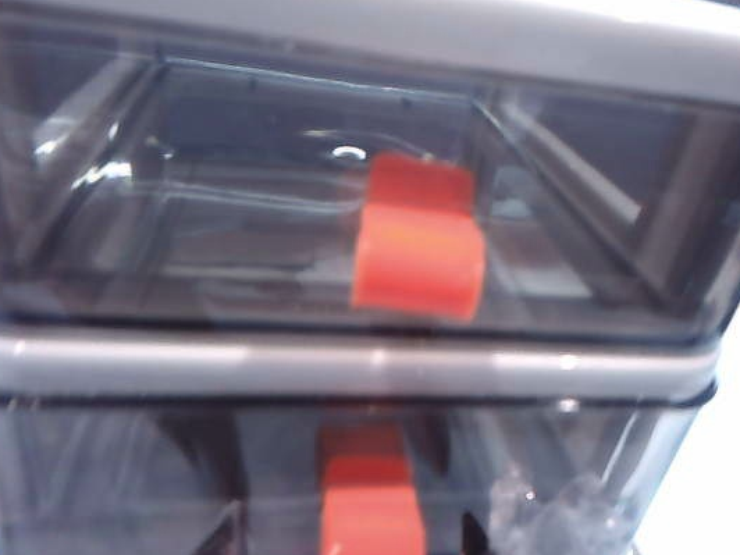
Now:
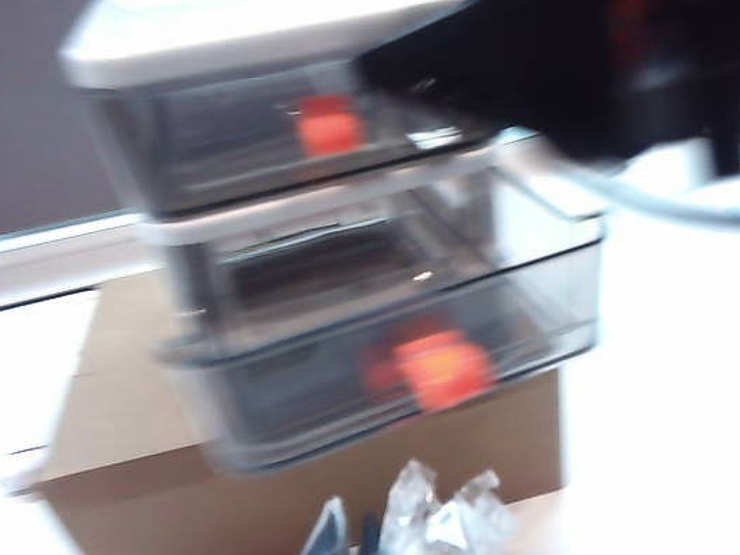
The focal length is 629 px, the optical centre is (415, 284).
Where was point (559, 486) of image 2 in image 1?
out of view
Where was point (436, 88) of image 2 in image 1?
moved
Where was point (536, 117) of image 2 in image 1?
moved
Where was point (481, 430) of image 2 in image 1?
out of view
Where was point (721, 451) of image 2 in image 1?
out of view
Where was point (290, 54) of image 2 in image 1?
[531, 62]
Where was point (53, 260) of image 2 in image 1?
out of view
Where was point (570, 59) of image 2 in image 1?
moved
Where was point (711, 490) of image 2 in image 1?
out of view
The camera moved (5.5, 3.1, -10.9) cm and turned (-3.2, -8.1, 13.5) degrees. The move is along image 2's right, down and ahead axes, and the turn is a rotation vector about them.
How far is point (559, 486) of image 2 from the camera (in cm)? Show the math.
Match in image 1: out of view, so can't triangulate
Estimated depth ≈ 33.1 cm
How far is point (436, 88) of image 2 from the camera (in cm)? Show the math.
Match in image 1: it moved, so can't triangulate
Estimated depth ≈ 18.9 cm
